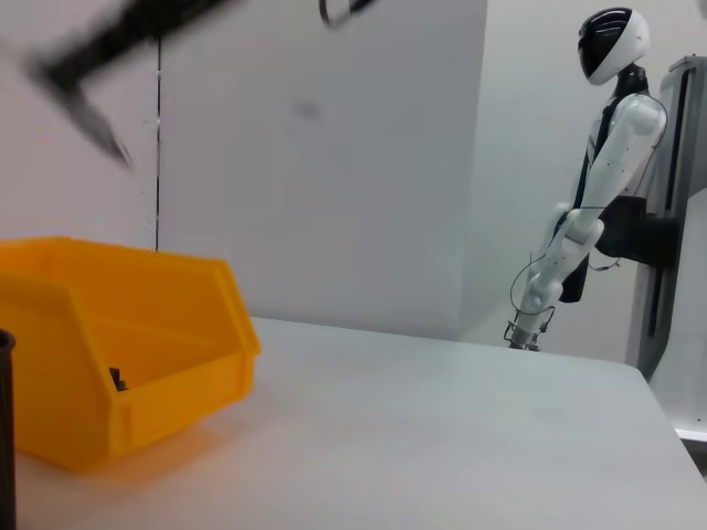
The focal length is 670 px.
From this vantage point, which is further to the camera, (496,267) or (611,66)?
(496,267)

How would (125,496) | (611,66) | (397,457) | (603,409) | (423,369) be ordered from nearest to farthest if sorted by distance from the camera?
(125,496) < (397,457) < (603,409) < (423,369) < (611,66)

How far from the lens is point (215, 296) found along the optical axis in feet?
1.62

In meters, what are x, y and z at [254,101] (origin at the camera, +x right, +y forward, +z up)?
(-0.112, 0.824, 0.204)

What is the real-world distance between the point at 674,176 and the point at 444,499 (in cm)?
174.4

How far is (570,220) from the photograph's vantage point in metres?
1.79

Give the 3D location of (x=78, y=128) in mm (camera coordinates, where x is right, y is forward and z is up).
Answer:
(-280, 711, 146)

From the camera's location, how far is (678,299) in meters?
1.82

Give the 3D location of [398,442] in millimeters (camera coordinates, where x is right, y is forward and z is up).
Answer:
(38, 491, -127)

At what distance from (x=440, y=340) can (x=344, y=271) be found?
5.74 inches

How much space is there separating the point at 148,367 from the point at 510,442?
28.1 centimetres

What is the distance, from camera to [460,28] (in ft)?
2.51

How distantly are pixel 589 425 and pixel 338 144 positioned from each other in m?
0.43

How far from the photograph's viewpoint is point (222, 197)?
851 millimetres

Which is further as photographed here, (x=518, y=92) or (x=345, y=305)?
(x=518, y=92)

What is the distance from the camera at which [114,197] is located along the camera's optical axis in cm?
78.2

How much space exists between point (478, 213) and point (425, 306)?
1.66 metres

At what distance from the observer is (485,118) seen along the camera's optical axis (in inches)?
92.12

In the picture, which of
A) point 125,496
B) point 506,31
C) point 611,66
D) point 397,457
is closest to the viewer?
point 125,496

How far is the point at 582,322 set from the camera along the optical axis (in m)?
2.40

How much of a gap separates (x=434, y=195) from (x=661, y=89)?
1430 mm

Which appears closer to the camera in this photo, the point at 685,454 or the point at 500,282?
the point at 685,454

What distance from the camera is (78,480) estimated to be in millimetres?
408
